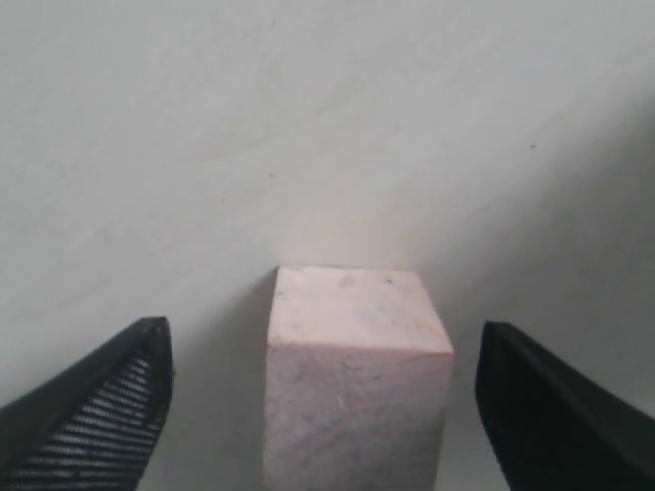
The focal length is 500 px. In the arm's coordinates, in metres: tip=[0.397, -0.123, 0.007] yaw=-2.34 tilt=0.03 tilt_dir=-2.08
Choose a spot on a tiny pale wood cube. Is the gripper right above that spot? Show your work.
Tiny pale wood cube: at (353, 369)
Spot straight below the gripper: (332, 357)
Gap right in the picture ≈ 0.003 m
Gap up in the picture ≈ 0.010 m (as if seen from straight overhead; perspective puts the point's pixel below the landing spot)
Picture right, in the arm's axes = (cos(yaw), sin(yaw)) = (cos(-2.34), sin(-2.34)) = (-0.696, -0.718)
Picture up, in the arm's axes = (-sin(yaw), cos(yaw)) = (0.718, -0.696)
Move = gap right · picture right + gap up · picture up = 0.003 · (-0.696, -0.718) + 0.010 · (0.718, -0.696) = (0.005, -0.009) m
New position = tip + move = (0.397, -0.123) + (0.005, -0.009) = (0.402, -0.132) m
Distance to move = √(0.005² + (-0.009)²) = 0.010 m
Lined up (within 0.02 m)? 0.010 < 0.02, so yes
